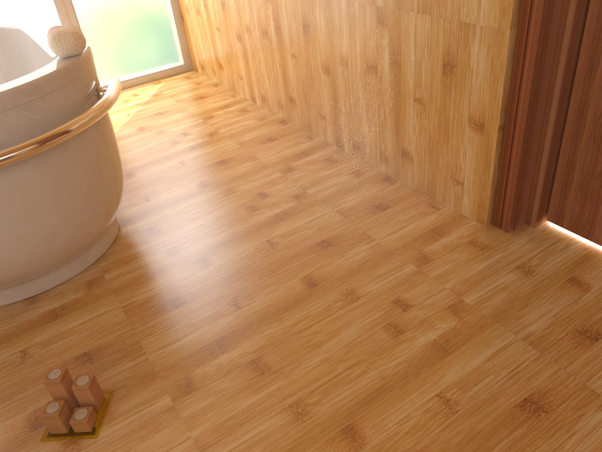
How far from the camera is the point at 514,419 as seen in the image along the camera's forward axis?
46.7 inches

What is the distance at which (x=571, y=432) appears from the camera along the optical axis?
1147mm

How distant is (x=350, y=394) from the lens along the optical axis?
129 centimetres

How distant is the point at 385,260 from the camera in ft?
5.59

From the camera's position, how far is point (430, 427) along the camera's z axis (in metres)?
1.19

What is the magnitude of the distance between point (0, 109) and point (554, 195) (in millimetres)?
1644

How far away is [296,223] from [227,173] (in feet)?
1.77

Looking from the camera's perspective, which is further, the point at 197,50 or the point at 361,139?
the point at 197,50

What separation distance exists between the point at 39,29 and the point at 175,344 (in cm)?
175

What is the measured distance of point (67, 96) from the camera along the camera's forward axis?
147 centimetres

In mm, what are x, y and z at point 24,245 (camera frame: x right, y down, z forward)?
(-801, 55, 1511)

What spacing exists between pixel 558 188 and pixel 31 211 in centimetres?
161

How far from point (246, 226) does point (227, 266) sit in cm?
24

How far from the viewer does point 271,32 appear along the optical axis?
8.36 feet

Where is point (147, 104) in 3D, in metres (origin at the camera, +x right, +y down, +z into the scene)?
(-0.94, -0.74, 3.17)

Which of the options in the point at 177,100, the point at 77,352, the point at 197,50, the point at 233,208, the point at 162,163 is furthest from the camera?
the point at 197,50

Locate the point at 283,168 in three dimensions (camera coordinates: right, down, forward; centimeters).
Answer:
(-8, -25, 231)

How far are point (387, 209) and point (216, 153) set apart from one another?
960mm

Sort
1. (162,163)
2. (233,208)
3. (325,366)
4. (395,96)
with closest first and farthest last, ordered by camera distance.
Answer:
(325,366)
(395,96)
(233,208)
(162,163)

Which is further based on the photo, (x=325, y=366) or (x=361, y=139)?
(x=361, y=139)

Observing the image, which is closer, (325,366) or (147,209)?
(325,366)

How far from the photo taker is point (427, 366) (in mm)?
1333

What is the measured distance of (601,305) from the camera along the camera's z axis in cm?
145
